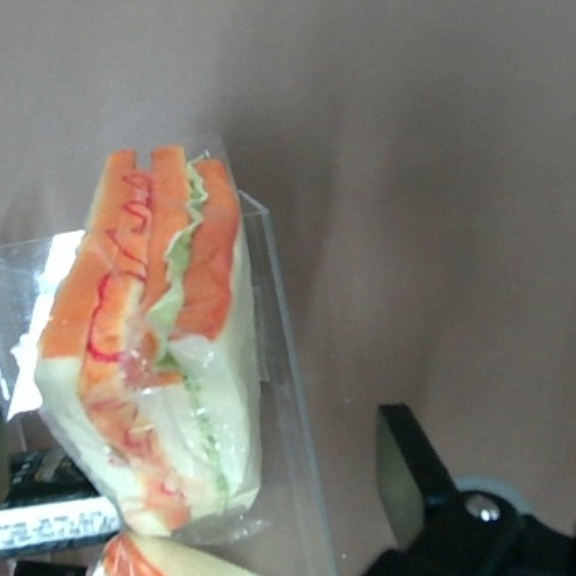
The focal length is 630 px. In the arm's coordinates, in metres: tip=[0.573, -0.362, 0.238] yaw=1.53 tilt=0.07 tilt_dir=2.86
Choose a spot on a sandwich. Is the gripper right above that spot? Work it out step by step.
Sandwich: at (146, 327)
Where the gripper would land: (199, 397)
Gap right in the image ~ -0.013 m
Gap up in the image ~ 0.019 m
Image right, in the arm's axes = (cos(yaw), sin(yaw)) = (cos(1.53), sin(1.53)) = (0.041, 0.999)
Image up, in the arm's axes = (-sin(yaw), cos(yaw)) = (-0.999, 0.041)
Move = gap right * image right + gap up * image up = -0.013 * (0.041, 0.999) + 0.019 * (-0.999, 0.041) = (-0.020, -0.012) m
Target = tip + move = (0.573, -0.362) + (-0.020, -0.012) = (0.553, -0.374) m
Distance to move = sqrt((-0.020)**2 + (-0.012)**2) = 0.023 m
Lined up (within 0.02 m)? 0.023 >= 0.02, so no
